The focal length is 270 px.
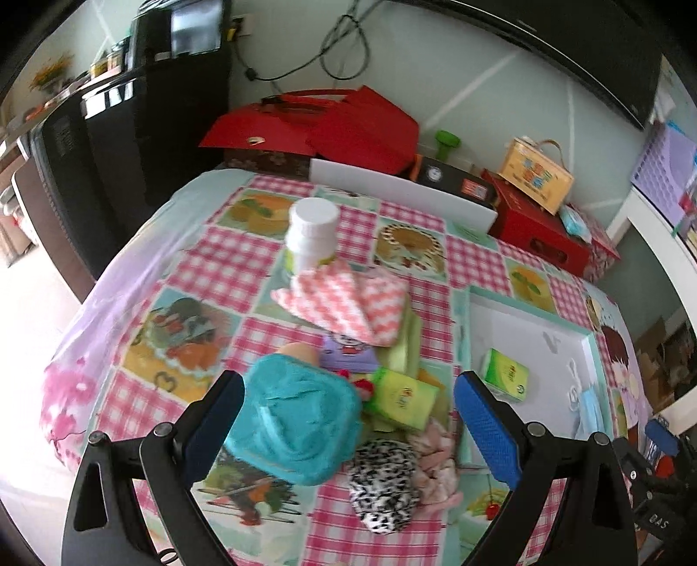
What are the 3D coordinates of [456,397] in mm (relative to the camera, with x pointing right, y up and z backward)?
(49, -44, -107)

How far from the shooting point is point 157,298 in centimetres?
26.8

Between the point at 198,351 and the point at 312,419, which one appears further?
the point at 198,351

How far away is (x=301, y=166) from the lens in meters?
0.622

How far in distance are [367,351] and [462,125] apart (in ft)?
2.347

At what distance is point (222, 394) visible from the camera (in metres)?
0.087

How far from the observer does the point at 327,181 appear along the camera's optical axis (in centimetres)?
51.7

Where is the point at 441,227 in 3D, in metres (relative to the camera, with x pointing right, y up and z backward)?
(0.172, 0.131, -0.452)

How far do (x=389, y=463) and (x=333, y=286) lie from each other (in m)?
0.184

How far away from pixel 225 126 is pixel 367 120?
13.87 inches

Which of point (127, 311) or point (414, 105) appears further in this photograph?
point (414, 105)

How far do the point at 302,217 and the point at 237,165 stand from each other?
21.93 inches

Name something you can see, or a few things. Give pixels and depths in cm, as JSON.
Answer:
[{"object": "green tissue pack", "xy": [403, 398], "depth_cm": 22.5}, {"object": "white bottle", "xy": [311, 235], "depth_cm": 26.1}, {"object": "teal pack", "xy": [296, 426], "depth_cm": 14.9}, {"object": "leopard scrunchie", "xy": [383, 487], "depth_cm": 16.7}, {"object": "pink-white towel", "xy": [348, 300], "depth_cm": 27.0}]

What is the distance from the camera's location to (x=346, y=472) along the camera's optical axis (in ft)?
0.680

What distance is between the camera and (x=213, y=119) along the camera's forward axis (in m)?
0.552

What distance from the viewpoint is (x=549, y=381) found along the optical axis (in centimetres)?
28.7

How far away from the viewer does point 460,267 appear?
0.398 metres

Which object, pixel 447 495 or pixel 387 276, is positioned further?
pixel 387 276
